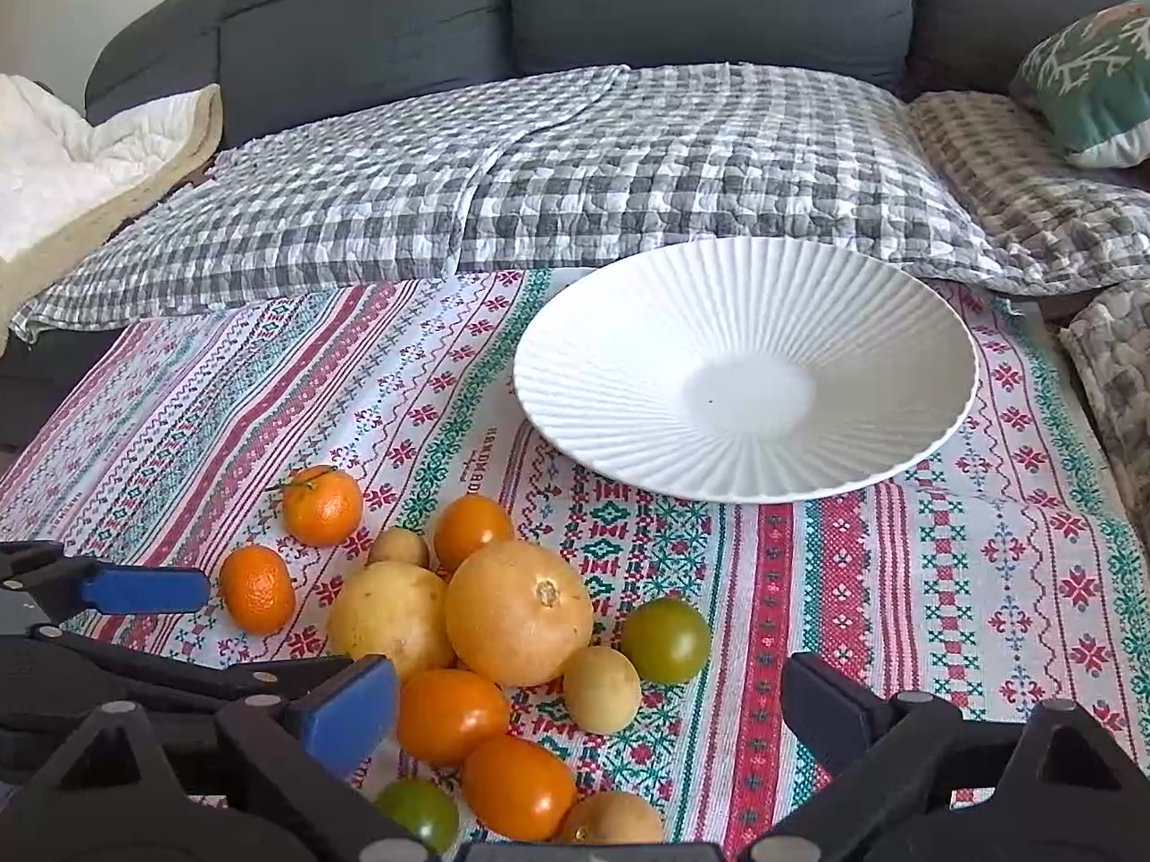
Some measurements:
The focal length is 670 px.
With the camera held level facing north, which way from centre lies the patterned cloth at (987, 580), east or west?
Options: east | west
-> east
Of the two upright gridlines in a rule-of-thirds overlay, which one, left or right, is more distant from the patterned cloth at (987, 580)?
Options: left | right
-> left
